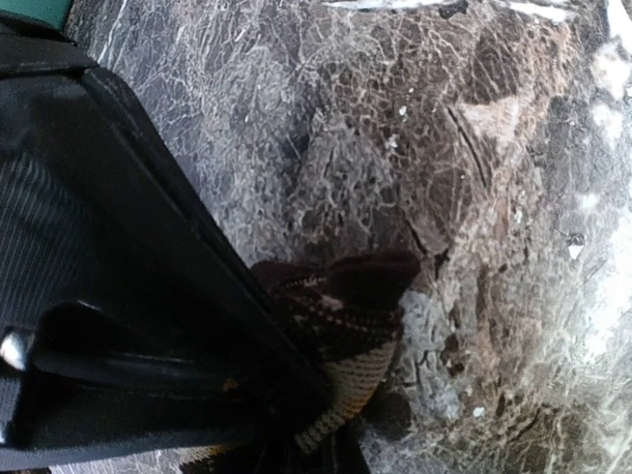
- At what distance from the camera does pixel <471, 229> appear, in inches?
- That's 3.2 in.
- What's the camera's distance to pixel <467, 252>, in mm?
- 81 mm or so.
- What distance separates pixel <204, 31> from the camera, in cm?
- Estimated at 12.4 cm.
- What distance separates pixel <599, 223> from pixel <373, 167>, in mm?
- Approximately 60 mm.
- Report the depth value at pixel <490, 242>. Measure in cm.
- Estimated at 7.8 cm.
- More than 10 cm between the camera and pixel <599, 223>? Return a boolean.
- false
